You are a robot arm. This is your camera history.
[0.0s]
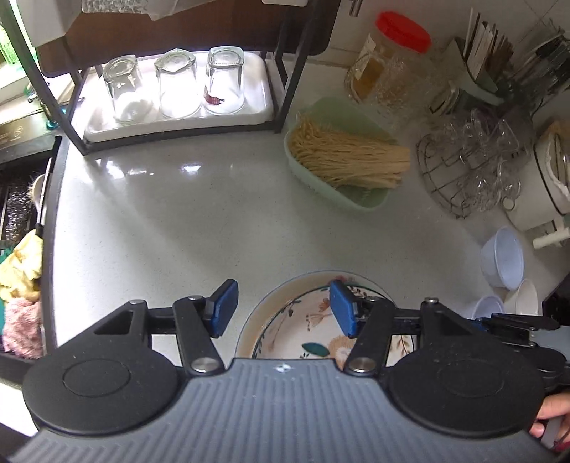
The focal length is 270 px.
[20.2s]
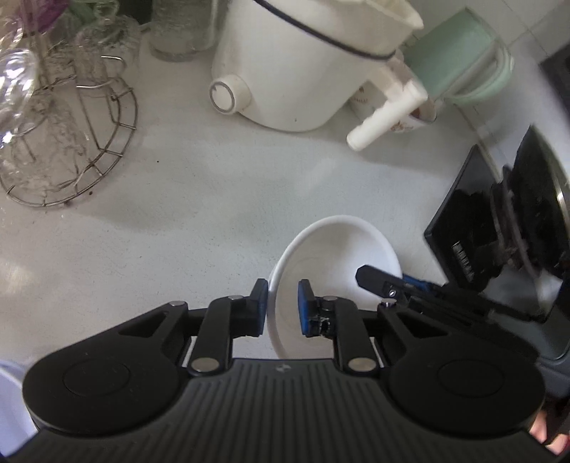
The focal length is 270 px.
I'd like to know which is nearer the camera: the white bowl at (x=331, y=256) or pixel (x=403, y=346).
Pixel (x=403, y=346), it seems.
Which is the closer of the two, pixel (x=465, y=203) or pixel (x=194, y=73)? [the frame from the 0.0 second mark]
Closer: pixel (x=194, y=73)
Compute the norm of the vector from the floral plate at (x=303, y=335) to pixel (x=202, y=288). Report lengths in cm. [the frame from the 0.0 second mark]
Just about 12.6 cm.
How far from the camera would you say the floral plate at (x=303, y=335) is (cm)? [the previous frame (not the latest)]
About 28.3 cm from the camera.
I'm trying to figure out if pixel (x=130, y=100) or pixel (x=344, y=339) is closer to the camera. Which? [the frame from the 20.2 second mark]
Pixel (x=344, y=339), by the look of it.
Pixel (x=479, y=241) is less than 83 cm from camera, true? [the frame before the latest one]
Yes.
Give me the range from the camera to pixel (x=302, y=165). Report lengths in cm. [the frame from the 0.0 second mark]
Roughly 30.8 cm.
